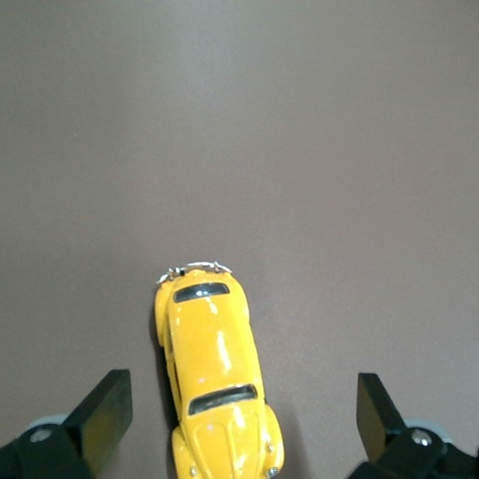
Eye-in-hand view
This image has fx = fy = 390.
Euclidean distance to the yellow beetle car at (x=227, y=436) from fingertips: 0.9 in
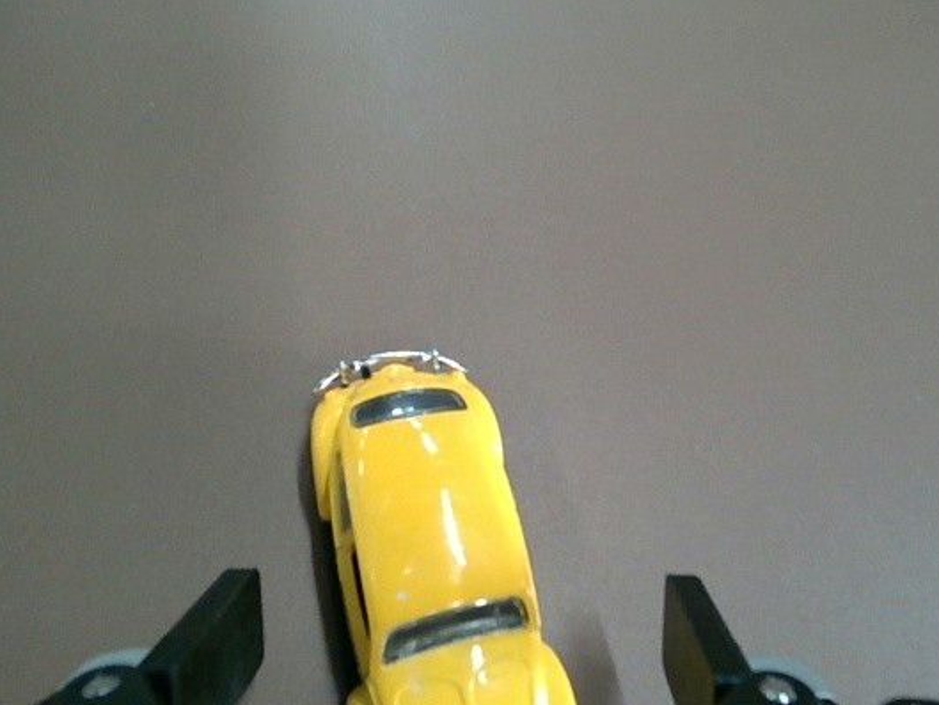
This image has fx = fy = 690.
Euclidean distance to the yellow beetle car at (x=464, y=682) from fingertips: 1.1 in
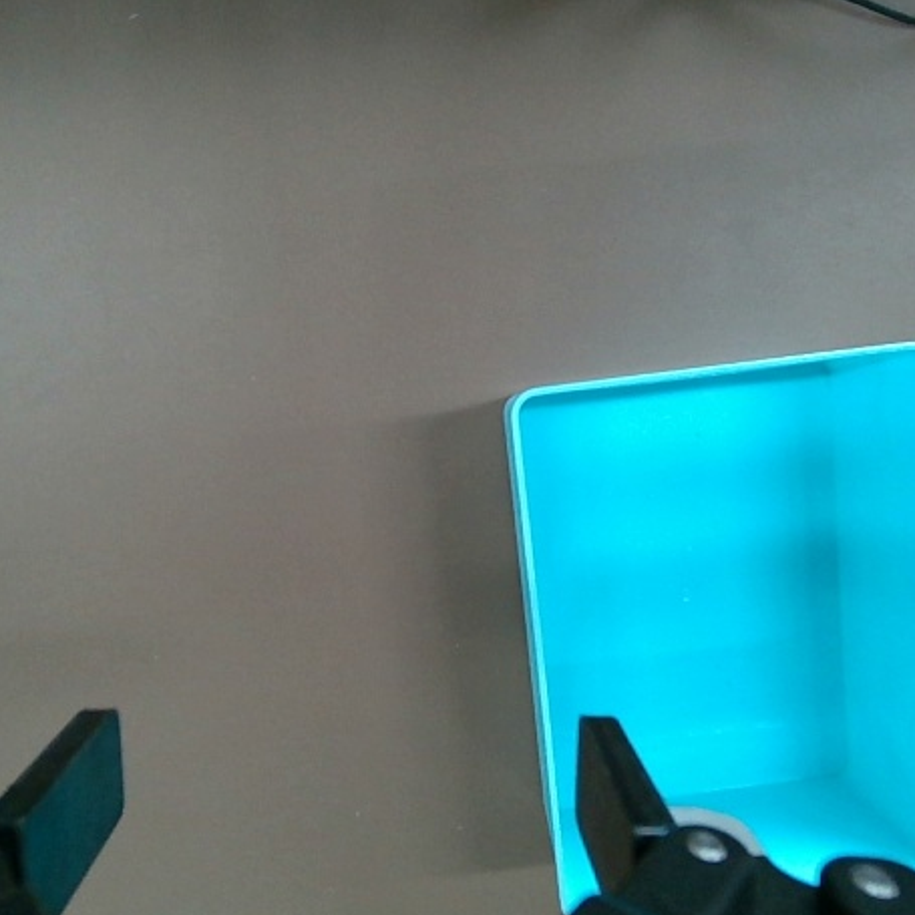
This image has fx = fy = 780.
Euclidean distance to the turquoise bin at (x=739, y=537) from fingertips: 17.3 in
